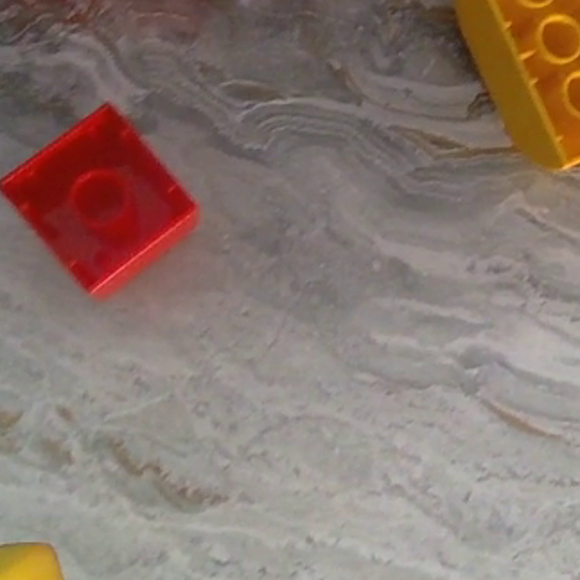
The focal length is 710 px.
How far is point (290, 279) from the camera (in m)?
0.188
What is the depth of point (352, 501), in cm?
18.7
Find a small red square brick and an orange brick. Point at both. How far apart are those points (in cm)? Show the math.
Small red square brick: at (97, 221), depth ≈ 15.9 cm
Orange brick: at (553, 36), depth ≈ 18.8 cm
Gap in the image plane ≈ 12.4 cm
Depth gap = 18.8 − 15.9 = 2.9 cm
Straight-line distance = √(gap in the image plane² + depth gap²) = √(12.4² + 2.9²) = 12.7 cm
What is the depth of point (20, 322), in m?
0.174
